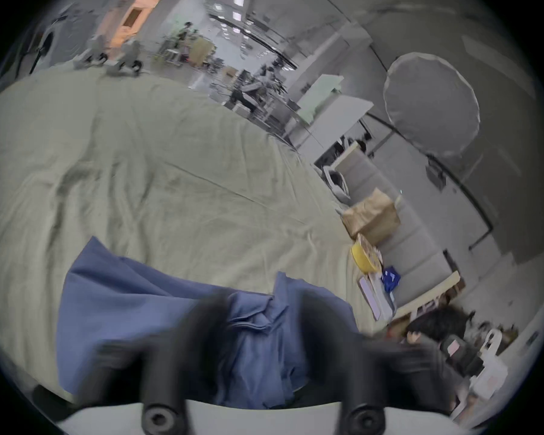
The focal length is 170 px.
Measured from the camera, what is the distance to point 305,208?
56.5 centimetres

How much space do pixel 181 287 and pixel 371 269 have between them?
64.3cm

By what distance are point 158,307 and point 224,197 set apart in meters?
0.244

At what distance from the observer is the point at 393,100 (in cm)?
91.4

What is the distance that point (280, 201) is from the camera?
470 millimetres

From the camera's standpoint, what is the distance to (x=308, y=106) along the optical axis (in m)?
3.461

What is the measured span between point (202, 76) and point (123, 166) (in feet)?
18.739

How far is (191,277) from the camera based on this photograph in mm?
183

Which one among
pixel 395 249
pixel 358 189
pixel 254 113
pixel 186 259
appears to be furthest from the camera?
pixel 254 113

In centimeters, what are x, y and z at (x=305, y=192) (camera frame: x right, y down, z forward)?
(13.7, -10.0, 67.9)

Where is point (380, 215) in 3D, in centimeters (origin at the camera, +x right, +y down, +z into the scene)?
(47.9, -0.8, 66.1)

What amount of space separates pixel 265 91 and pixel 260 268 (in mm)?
4463

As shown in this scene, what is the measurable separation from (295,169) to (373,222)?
439mm

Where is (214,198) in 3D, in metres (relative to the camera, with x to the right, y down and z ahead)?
(-0.104, -0.034, 0.301)

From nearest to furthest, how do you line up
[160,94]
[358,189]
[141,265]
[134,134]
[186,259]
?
[141,265]
[186,259]
[134,134]
[160,94]
[358,189]

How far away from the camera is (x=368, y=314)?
0.422 metres

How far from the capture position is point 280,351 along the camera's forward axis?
0.454 ft

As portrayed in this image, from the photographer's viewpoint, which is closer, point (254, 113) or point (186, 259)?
point (186, 259)

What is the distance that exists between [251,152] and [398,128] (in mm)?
1348

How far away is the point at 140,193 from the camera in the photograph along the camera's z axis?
0.195m

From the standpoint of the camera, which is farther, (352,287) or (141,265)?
(352,287)

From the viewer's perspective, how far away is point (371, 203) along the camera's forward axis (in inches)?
27.17

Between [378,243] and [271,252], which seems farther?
[378,243]
